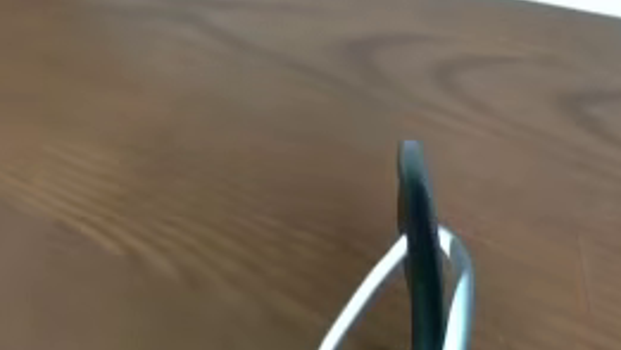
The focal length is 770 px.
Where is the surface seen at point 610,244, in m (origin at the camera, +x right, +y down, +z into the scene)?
(0.202, 0.047, 0.499)

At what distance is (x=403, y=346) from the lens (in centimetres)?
49.7

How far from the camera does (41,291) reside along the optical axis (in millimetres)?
612

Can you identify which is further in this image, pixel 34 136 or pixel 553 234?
pixel 34 136

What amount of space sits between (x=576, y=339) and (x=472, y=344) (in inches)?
2.60

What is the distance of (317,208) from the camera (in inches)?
23.10

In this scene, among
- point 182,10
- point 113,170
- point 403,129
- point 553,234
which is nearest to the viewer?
point 553,234

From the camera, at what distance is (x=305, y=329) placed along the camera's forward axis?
1.726ft

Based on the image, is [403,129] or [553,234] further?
[403,129]

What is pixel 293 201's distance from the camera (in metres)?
0.598

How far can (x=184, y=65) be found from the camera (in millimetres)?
733

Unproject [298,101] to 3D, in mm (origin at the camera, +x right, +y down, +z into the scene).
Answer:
(-8, -62, 664)

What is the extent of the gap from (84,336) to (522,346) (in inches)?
12.16

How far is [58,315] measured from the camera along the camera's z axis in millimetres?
593

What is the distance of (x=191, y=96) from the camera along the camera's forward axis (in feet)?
2.303

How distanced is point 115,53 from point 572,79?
16.95 inches

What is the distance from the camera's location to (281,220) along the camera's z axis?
0.590 m

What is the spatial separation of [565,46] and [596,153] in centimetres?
11.7

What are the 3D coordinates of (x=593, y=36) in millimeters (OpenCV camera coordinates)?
(235, -115, 617)

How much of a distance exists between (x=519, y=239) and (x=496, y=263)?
0.025m

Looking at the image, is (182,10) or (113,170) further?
(182,10)

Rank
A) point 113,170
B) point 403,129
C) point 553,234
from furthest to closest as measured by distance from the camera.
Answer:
point 113,170, point 403,129, point 553,234

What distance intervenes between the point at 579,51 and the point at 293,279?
297 mm
